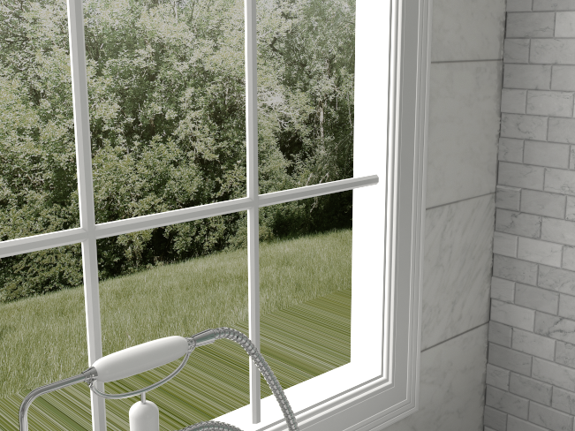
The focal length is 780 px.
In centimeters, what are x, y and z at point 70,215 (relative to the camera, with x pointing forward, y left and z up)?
(696, 193, 0)

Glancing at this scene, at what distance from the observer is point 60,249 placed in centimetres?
695

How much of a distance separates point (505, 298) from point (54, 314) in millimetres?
5534

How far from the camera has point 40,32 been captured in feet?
21.3

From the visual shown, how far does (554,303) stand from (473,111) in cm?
56

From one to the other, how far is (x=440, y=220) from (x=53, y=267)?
18.0 feet

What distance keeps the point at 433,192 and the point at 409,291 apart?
0.26 metres

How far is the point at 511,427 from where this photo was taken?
2283 mm

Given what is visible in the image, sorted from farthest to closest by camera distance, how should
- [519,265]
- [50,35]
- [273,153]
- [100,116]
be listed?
[273,153] > [100,116] > [50,35] > [519,265]

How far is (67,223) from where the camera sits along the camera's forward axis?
695 centimetres

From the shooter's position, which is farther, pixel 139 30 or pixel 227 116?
pixel 227 116

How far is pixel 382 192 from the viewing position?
188cm

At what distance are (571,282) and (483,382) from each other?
440mm

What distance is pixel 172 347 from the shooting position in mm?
1282

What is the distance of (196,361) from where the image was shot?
7.55 metres

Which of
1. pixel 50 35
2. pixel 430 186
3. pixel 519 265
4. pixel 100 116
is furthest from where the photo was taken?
pixel 100 116

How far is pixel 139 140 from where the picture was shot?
7.32 m

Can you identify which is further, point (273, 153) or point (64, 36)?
point (273, 153)

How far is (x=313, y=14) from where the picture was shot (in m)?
8.57

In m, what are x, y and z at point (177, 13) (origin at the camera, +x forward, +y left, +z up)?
(7.37, 1.04, 1.91)

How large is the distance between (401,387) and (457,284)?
0.32m

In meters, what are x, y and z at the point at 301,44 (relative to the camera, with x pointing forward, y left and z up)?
(8.53, -0.15, 1.87)

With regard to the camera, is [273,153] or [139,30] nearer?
[139,30]
